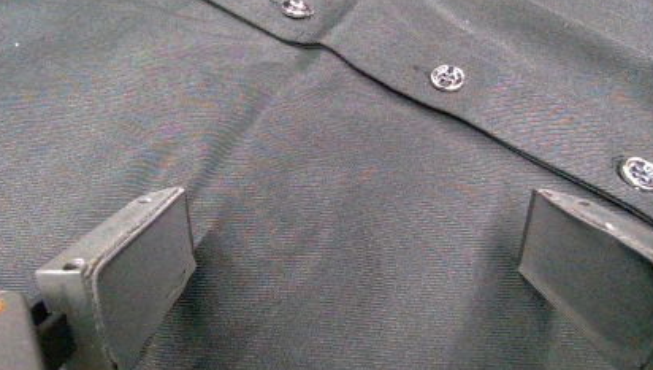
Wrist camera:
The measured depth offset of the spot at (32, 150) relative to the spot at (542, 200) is 3.1 cm.
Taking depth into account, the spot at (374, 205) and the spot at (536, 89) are 7.3 cm apart.
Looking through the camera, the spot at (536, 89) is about 11.9 cm away.
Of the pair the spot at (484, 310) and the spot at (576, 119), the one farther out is the spot at (576, 119).
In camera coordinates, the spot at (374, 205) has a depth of 10.2 cm.
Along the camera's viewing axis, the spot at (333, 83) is 11.9 cm out.
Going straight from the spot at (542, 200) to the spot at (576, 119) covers 5.5 cm.
